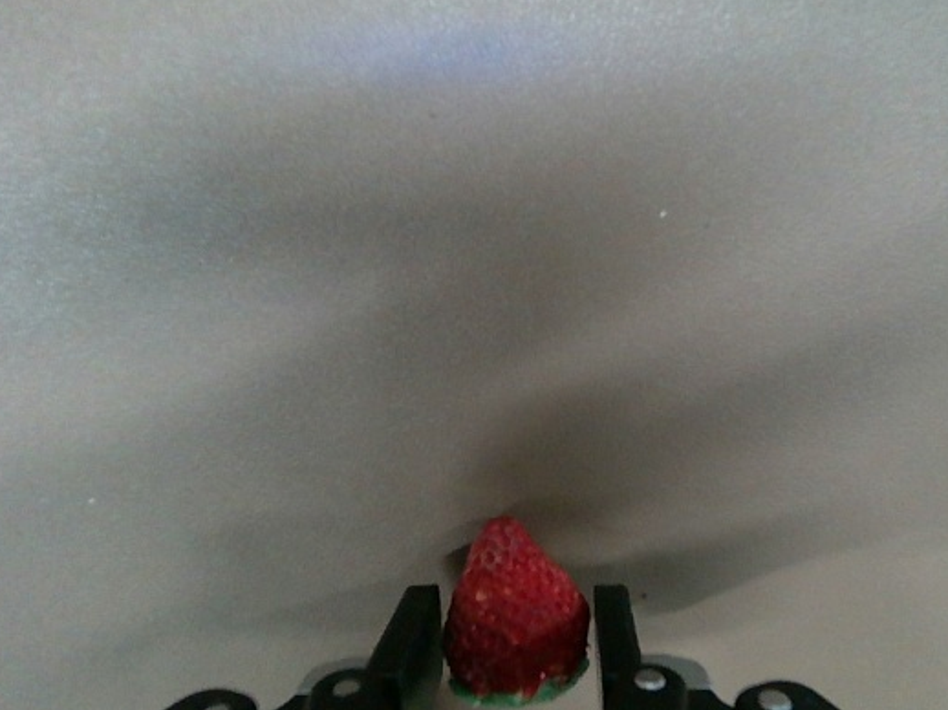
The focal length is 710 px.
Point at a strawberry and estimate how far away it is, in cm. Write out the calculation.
Position in the image: (517, 619)
Edge pixels: (512, 701), (521, 526)
Size in pixels = √((521 - 512)² + (701 - 526)²) = 175 px
Actual size ≈ 3.4 cm
Distance = focal length · actual size / size in pixels = 710 · 3.4 / 175 = 13.8 cm
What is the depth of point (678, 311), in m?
0.136
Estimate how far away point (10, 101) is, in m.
0.117
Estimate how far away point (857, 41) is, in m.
0.118
